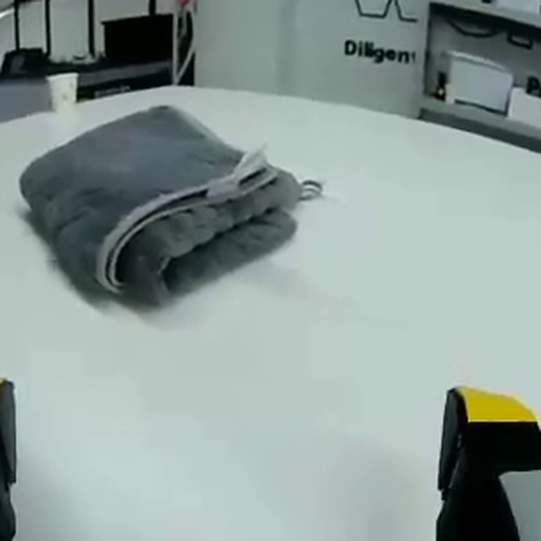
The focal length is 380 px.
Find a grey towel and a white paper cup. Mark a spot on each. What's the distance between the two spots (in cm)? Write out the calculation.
Grey towel: at (148, 207), depth ≈ 21.4 cm
White paper cup: at (61, 86), depth ≈ 76.4 cm
Difference across the image ≈ 43.3 cm
Depth difference = 76.4 - 21.4 = 55.0 cm
Total distance = √(difference across the image² + depth difference²) = √(43.3² + 55.0²) = 70.0 cm
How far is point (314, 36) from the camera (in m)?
2.352
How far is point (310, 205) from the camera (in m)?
0.351
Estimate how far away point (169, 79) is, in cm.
275.3
